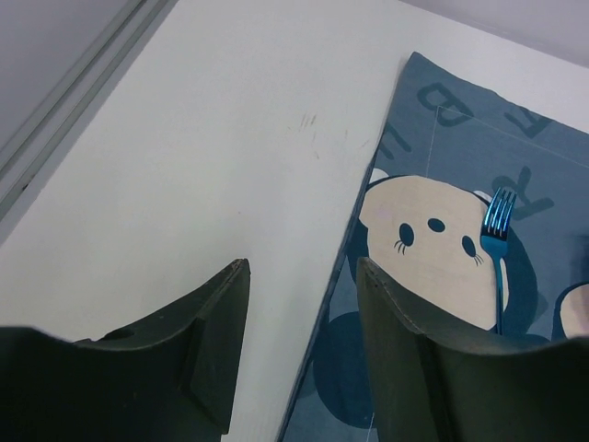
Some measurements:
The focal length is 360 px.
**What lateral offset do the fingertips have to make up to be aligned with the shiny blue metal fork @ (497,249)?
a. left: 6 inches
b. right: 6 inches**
b. right: 6 inches

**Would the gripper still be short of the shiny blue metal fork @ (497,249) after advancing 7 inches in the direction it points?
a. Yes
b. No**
b. No

